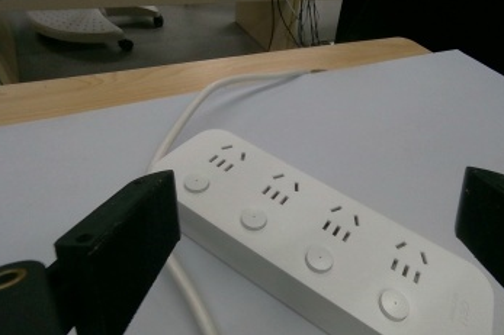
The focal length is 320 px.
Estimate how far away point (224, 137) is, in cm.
22.0
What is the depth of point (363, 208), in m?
0.194
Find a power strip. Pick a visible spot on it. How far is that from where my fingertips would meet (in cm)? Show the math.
Where the fingertips would meet: pixel (311, 184), depth ≈ 11.4 cm
Power strip: pixel (366, 279), depth ≈ 16.1 cm
Ahead = object depth − fingertip depth = 16.1 − 11.4 = 4.7 cm
Right of the fingertips ≈ 3.2 cm
Down from the fingertips ≈ 5.1 cm
Distance = √(ahead² + right² + down²) = √(4.7² + 3.2² + 5.1²) = 7.6 cm
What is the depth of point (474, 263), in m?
0.212
